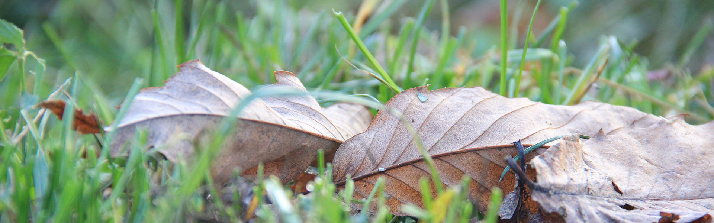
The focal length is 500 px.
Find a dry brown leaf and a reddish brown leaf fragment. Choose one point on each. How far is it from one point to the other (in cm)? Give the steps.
Dry brown leaf: at (458, 135), depth: about 14.9 cm
Reddish brown leaf fragment: at (79, 117), depth: about 16.6 cm
Difference in the image plane: about 12.4 cm
Depth difference = 16.6 - 14.9 = 1.7 cm
Total distance = sqrt(difference in the image plane^2 + depth difference^2) = sqrt(12.4^2 + 1.7^2) = 12.5 cm
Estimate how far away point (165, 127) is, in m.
0.14
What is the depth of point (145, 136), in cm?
13.4
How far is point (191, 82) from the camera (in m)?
0.14
